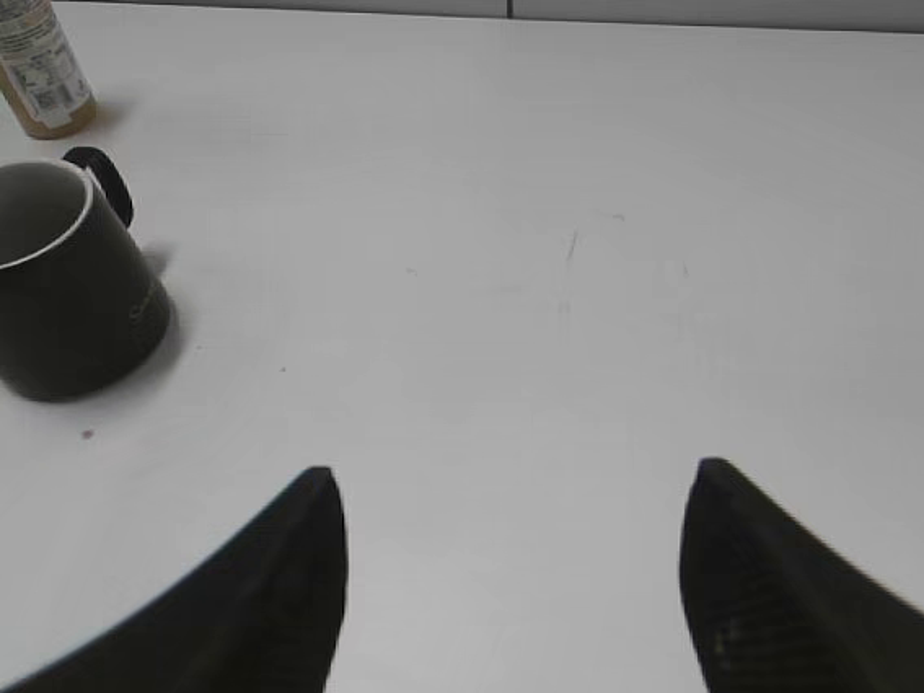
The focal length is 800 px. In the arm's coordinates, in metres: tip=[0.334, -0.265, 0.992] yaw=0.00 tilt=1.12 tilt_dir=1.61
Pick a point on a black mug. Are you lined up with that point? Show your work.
Black mug: at (85, 308)
Spot straight below the gripper: below the image
Offset right in the image ≈ -0.208 m
Offset up in the image ≈ 0.206 m
Image right, in the arm's axes = (cos(yaw), sin(yaw)) = (cos(0.00), sin(0.00)) = (1.000, 0.000)
Image up, in the arm's axes = (-sin(yaw), cos(yaw)) = (0.000, 1.000)
Move = offset right × image right + offset up × image up = -0.208 × (1.000, 0.000) + 0.206 × (0.000, 1.000) = (-0.208, 0.206) m
New position = tip + move = (0.334, -0.265) + (-0.208, 0.206) = (0.126, -0.059) m
Length of the move = √((-0.208)² + 0.206²) = 0.293 m
Lined up (within 0.02 m)? 0.293 ≥ 0.02, so no
